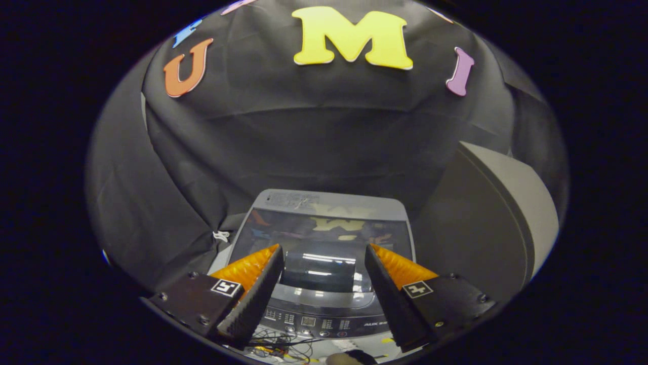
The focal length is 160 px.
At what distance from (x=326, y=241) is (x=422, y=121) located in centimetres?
54.5

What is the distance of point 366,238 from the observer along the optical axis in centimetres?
27.1

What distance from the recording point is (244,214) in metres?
0.891

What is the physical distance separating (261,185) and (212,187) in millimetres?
331

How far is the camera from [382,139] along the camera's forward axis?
53.8 centimetres

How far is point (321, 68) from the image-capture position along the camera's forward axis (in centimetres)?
35.6

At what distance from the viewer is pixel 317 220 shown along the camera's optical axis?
0.984ft

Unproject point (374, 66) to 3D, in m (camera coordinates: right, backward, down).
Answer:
(0.136, -0.343, -0.403)

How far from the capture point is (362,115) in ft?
1.552

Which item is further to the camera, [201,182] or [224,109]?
[201,182]

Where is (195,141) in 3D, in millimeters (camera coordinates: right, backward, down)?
(-585, -505, -215)

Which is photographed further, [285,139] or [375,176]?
[375,176]

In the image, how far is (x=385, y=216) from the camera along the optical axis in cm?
29.4

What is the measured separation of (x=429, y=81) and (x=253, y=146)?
695 mm

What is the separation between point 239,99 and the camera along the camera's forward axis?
16.26 inches

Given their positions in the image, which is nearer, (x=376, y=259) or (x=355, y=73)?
(x=376, y=259)

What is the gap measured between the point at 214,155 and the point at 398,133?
0.752 metres
